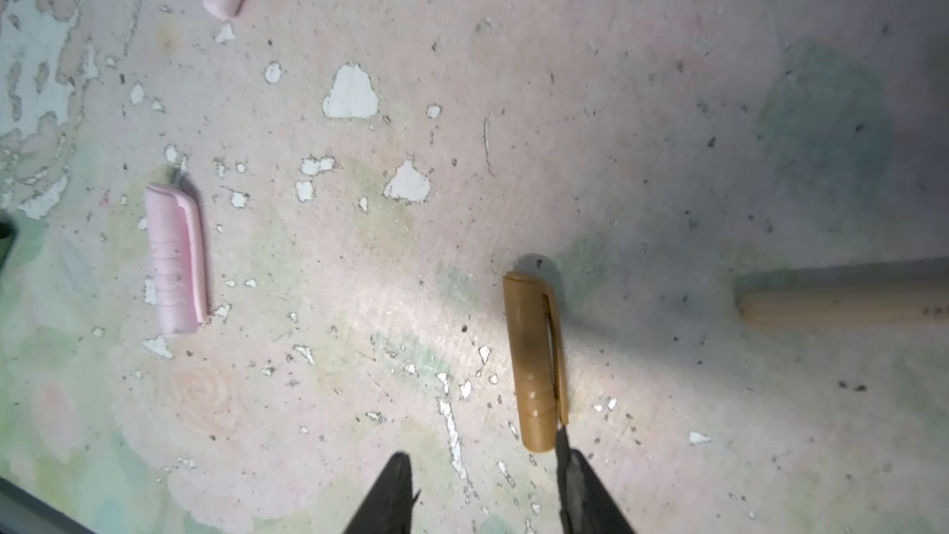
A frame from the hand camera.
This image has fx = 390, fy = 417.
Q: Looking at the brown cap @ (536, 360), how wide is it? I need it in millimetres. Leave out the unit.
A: 18
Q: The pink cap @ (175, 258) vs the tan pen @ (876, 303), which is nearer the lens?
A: tan pen
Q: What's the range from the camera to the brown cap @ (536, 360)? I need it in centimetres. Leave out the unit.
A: 13.0
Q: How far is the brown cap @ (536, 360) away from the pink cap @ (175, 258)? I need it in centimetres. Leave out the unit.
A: 14.6
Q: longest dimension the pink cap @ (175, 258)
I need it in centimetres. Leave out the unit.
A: 5.7
